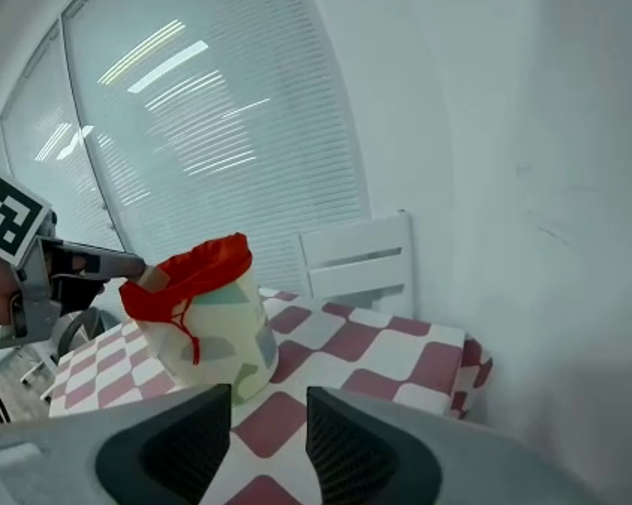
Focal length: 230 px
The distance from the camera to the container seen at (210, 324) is 21.5 cm.
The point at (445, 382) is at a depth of 24.2 cm.
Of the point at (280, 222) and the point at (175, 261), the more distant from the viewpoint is the point at (280, 222).
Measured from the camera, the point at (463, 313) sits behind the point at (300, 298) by 25.5 cm.
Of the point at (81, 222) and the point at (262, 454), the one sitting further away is the point at (81, 222).
